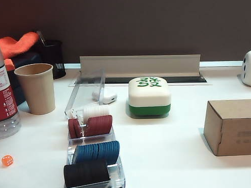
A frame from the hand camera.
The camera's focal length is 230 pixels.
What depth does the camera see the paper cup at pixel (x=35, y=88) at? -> 47.3 centimetres
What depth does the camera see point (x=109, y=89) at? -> 61.5 centimetres
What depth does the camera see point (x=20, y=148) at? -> 39.5 centimetres
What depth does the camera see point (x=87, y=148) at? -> 32.4 centimetres
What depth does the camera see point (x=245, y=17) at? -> 67.1 centimetres
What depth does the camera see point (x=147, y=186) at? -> 30.2 centimetres
